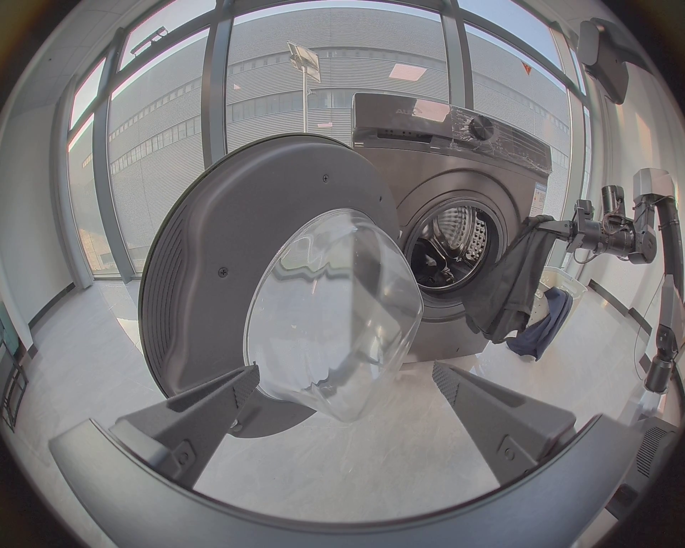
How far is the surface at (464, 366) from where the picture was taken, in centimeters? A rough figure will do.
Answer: 64 cm
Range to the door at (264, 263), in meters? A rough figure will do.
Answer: 0.15 m
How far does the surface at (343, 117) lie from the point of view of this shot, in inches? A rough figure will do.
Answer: 35 in
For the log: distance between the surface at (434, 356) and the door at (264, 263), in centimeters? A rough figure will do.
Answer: 75 cm
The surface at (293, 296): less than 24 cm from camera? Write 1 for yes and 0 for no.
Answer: 1
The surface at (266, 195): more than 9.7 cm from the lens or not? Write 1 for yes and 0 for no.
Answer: 1
